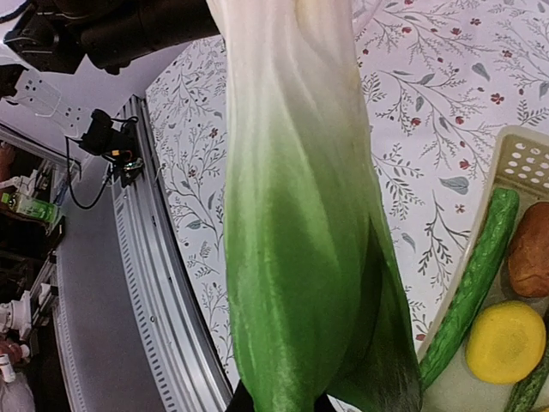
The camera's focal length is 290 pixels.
Assess if the surface at (x=66, y=46) is at a larger distance from the camera than the surface at (x=302, y=234).
Answer: Yes.
How far do you reckon the surface at (x=257, y=326) is from the surface at (x=392, y=93) (inches)? Reply in plain English.
Answer: Approximately 13.8 inches.
Range to the surface at (x=392, y=93) (inches)? Reply in plain English.
Answer: Roughly 13.1 inches.
If you measured straight from the surface at (x=66, y=46) to the surface at (x=280, y=151) with a ruler, what would you get (inches)? Reply in plain English.
Answer: About 8.6 inches.
From the surface at (x=499, y=56), how far is the surface at (x=92, y=160) (inches)? Reply in plain English.
Answer: Straight line: 38.1 inches.
Estimate the camera's range to the surface at (x=257, y=326). In inches, please. Reply in plain English.
Answer: Roughly 2.6 inches from the viewpoint.
Estimate the distance between the camera and the surface at (x=280, y=151). In inches, please. Reply in plain English.
Answer: Roughly 2.9 inches.
